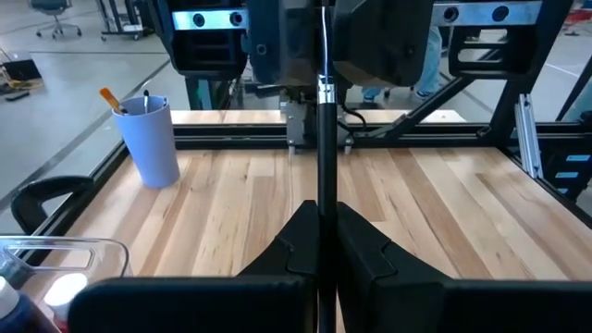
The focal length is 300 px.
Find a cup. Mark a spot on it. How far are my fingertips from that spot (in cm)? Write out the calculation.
Where the fingertips would meet: pixel (325, 221), depth ≈ 11.0 cm
Cup: pixel (144, 126), depth ≈ 41.5 cm
Forward = object depth - fingertip depth = 41.5 - 11.0 = 30.5 cm
Right of the fingertips ≈ -22.4 cm
Down from the fingertips ≈ -7.9 cm
Total distance = √(forward² + right² + down²) = √(30.5² + (-22.4)² + (-7.9)²) = 38.7 cm
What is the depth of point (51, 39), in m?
4.828
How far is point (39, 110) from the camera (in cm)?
280.4
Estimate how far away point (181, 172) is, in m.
0.519
